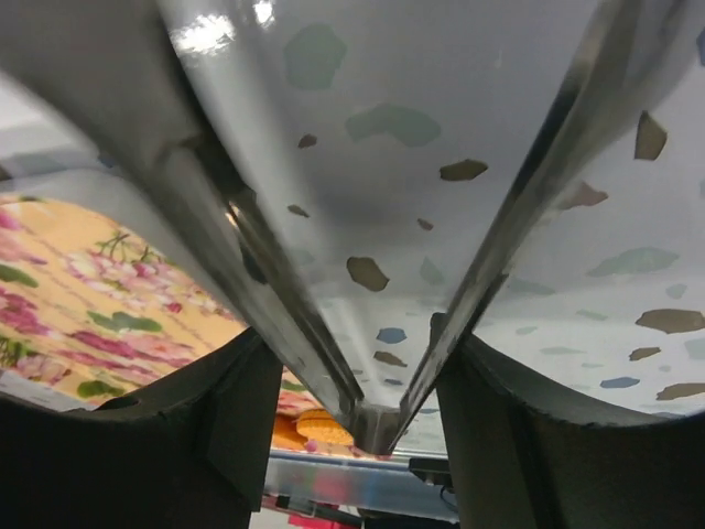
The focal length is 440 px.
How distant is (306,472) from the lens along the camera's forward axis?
0.532 meters

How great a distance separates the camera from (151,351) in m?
0.225

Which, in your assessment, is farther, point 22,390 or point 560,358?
point 22,390

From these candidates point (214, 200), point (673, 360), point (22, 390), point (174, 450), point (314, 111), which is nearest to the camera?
point (174, 450)

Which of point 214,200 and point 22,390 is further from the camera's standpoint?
point 22,390

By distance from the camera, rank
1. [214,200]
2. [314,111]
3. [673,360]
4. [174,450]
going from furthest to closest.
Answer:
[673,360] > [214,200] > [314,111] > [174,450]

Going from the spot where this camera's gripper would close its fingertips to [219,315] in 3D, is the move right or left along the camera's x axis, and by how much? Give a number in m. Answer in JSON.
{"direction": "left", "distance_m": 0.056}

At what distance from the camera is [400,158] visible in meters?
0.099

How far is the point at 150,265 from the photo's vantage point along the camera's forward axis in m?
0.151

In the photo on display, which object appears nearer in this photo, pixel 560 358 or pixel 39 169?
pixel 39 169

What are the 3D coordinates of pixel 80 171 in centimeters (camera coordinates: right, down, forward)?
(-7.8, -2.8, 11.9)

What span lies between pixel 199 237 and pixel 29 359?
22.6 cm

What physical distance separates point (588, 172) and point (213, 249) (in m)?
0.108

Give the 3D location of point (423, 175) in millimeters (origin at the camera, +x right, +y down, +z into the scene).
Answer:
(15, -23, 103)

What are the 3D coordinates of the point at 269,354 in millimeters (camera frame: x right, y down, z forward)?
(-26, 24, 123)

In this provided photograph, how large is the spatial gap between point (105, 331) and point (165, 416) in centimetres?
17.8

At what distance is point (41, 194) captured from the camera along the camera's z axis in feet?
0.407

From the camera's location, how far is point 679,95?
0.077 m

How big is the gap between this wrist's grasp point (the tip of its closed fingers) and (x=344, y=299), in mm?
13

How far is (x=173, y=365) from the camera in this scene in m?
0.241

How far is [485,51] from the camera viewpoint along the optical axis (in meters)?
0.076

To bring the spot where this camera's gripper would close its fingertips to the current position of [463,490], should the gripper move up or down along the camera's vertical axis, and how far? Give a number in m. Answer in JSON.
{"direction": "down", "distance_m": 0.036}

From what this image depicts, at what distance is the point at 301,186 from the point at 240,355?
1.76 inches

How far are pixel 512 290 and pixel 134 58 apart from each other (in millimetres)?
117

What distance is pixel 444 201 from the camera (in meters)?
0.109

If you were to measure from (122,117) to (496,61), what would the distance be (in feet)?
0.269

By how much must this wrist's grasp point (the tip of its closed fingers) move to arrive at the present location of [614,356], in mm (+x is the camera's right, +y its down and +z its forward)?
(98, 15, 15)
